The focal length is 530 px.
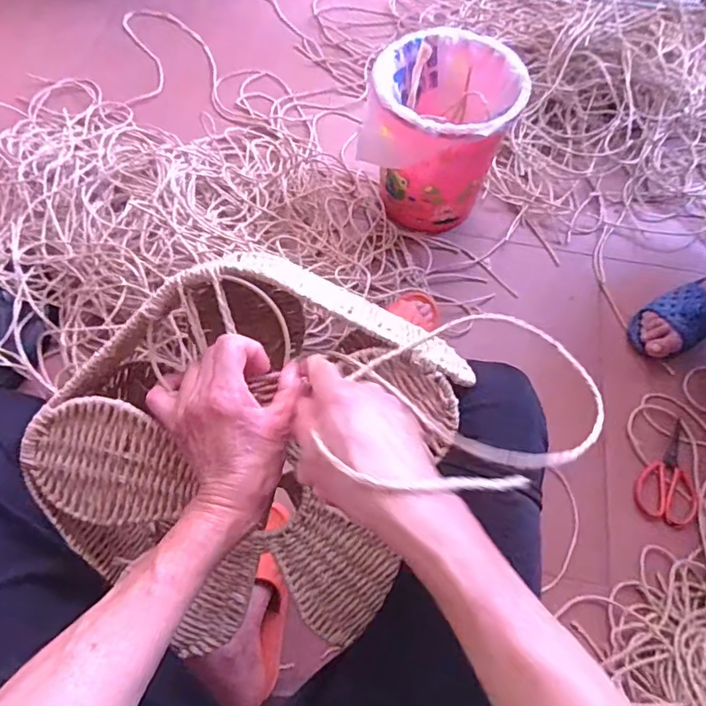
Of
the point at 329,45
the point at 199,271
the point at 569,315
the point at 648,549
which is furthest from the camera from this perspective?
the point at 329,45

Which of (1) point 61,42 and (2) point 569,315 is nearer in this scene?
(2) point 569,315

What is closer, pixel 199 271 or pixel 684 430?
pixel 199 271

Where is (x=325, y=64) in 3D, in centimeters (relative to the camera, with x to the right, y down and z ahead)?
(-6.2, -65.1, 119.1)

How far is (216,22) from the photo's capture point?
4.124ft

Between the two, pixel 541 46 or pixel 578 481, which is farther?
pixel 541 46

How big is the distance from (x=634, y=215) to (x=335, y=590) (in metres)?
0.93

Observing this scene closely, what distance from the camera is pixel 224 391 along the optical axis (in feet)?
1.17

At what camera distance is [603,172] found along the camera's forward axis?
3.410ft

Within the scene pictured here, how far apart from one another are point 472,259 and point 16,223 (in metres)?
0.82

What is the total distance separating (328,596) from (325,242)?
66.6cm

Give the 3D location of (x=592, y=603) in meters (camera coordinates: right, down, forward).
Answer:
(0.335, 0.350, 0.733)

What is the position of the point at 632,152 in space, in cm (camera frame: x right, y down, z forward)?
(54.7, -39.3, 103.0)

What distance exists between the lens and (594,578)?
29.54 inches

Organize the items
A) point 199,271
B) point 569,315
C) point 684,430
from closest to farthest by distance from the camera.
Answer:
point 199,271 < point 684,430 < point 569,315

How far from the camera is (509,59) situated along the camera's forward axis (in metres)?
0.85

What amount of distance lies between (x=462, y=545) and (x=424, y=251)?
75.8 cm

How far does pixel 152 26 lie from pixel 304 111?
0.46 metres

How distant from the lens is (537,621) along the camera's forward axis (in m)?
0.28

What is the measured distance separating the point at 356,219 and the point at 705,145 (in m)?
0.73

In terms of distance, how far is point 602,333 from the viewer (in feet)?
3.02

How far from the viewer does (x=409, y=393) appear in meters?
0.41

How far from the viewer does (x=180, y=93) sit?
1139mm
